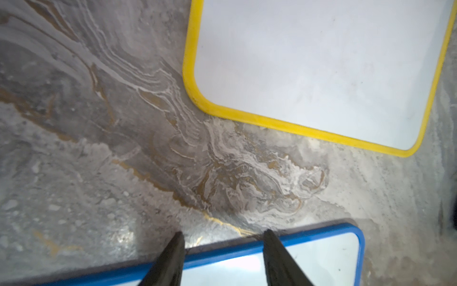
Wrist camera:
How far up or down in the gripper frame must the TCP shift to be aligned with the blue-rimmed whiteboard at (326, 250)?
A: up by 43 mm
B: down by 43 mm

B

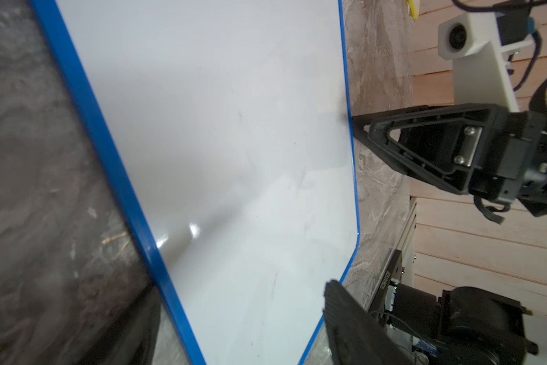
How far up or down in the gripper frame must the TCP shift to be aligned with the blue-rimmed whiteboard at (195, 31)?
A: up by 86 mm
B: down by 86 mm

A

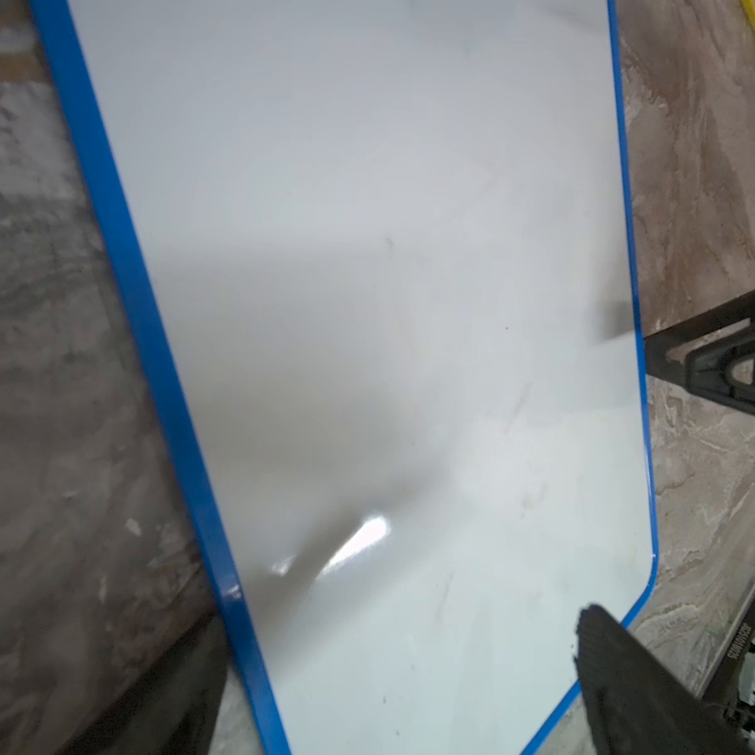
How far up or down in the gripper frame must the TCP shift to be aligned with the blue strip at (58, 45)?
A: down by 105 mm
B: up by 105 mm

B

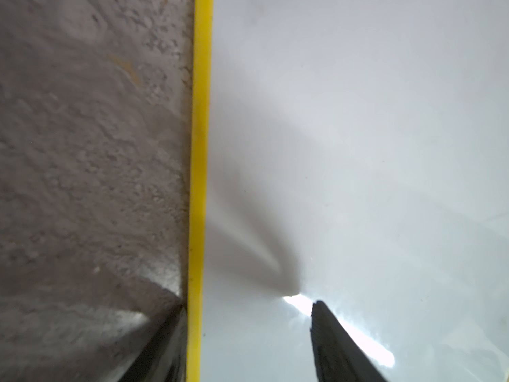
How far up or down in the gripper frame must the TCP shift to be aligned with the whiteboard at (396, 110)?
A: up by 69 mm
B: down by 69 mm

A

